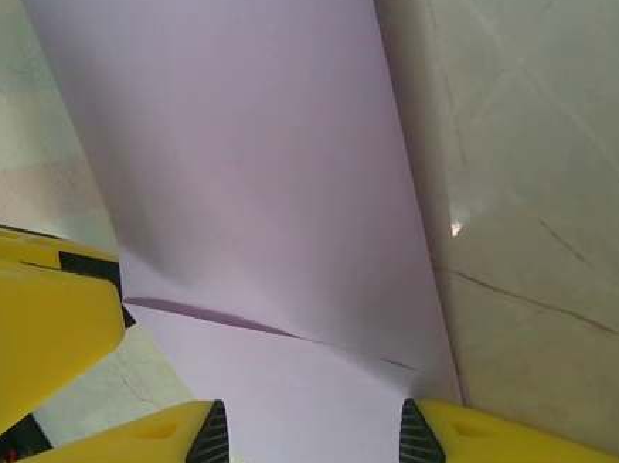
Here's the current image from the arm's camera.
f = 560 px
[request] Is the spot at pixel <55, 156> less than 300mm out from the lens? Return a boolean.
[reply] true
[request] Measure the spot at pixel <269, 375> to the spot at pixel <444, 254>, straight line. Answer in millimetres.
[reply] 60mm
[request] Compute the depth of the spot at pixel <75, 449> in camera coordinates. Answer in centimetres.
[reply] 7.3cm
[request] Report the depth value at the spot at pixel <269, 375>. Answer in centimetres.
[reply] 12.5cm
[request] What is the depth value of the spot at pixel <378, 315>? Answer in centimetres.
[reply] 9.3cm
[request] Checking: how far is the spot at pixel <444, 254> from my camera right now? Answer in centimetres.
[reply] 8.1cm
